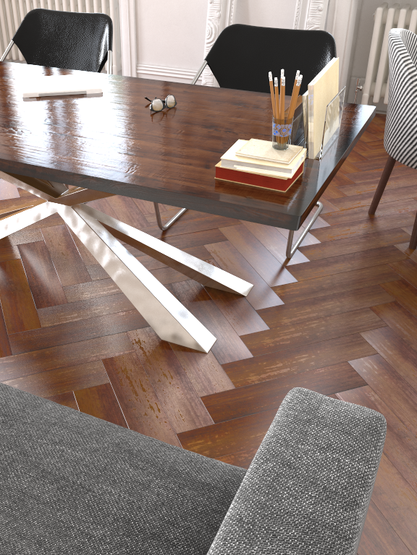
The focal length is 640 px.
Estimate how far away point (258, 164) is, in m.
1.84
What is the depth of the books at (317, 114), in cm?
203.1
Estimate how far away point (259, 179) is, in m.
1.85
